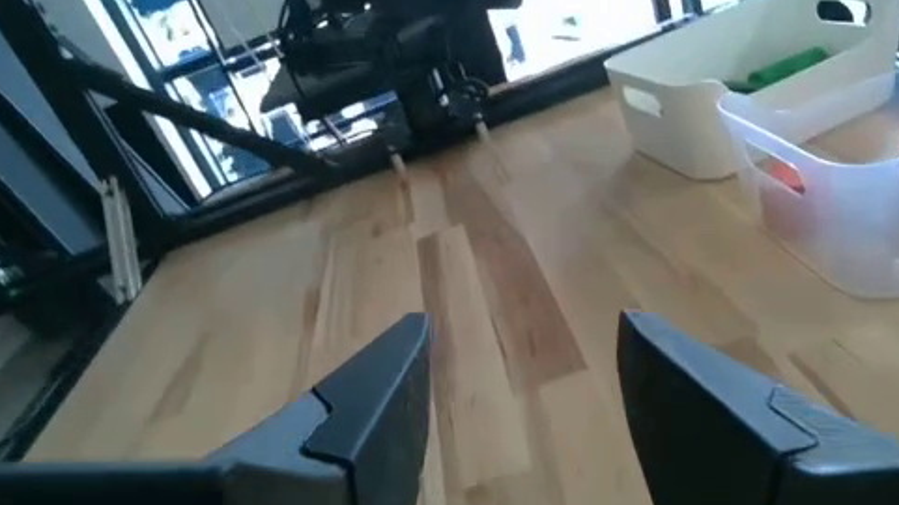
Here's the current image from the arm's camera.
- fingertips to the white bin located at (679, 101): 37.2 centimeters
